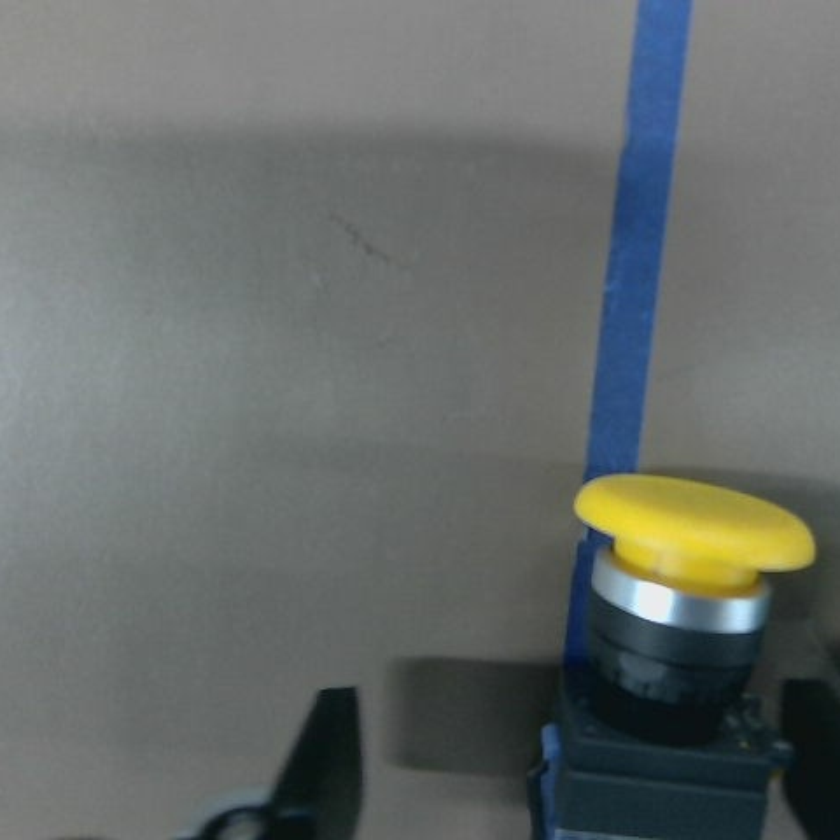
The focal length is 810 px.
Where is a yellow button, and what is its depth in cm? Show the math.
Position in the image: (686, 534)
Edge pixels: (577, 511), (811, 563)
Size in the image = sqrt((811 - 577)^2 + (563 - 511)^2) = 240 px
Real size: about 3.8 cm
Distance from the camera = focal length * real size / size in the image = 810 * 3.8 / 240 = 12.8 cm
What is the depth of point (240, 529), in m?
0.16
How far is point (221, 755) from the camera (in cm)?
15.9
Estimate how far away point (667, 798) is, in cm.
12.6
